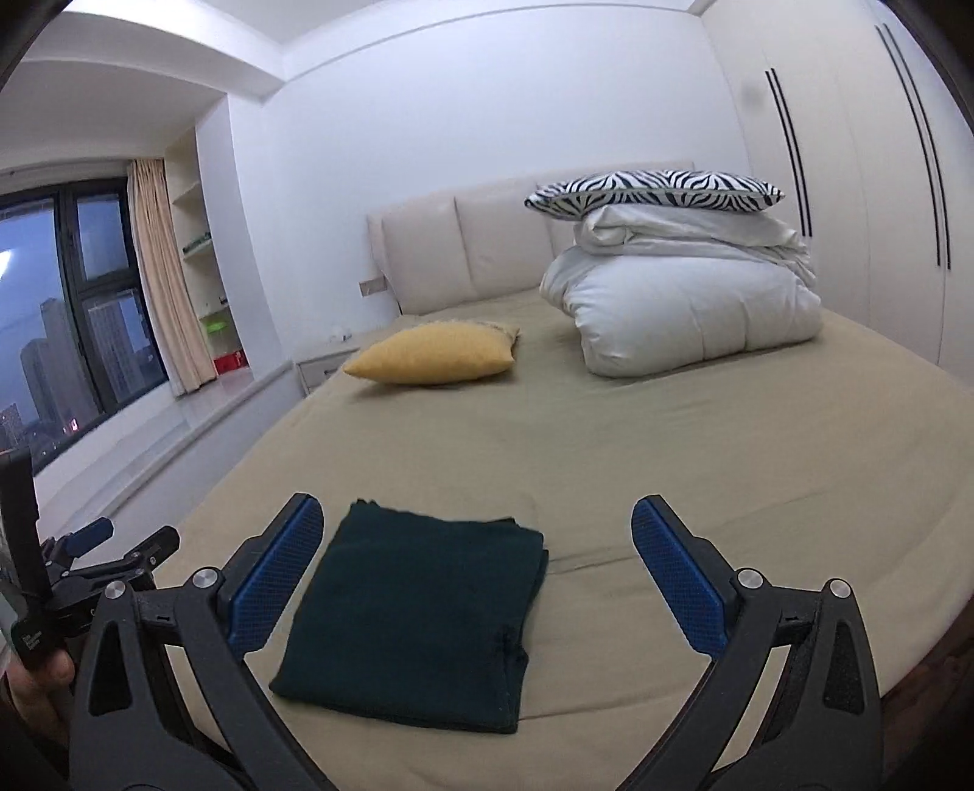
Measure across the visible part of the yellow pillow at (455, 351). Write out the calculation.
Actual span ≈ 41.8 cm
Endpoints: (355, 357), (511, 348)
Apparent span = sqrt((511 - 355)^2 + (357 - 348)^2) = 156 px
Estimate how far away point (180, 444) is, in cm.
118.5
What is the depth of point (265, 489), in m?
0.659
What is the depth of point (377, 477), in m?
0.638
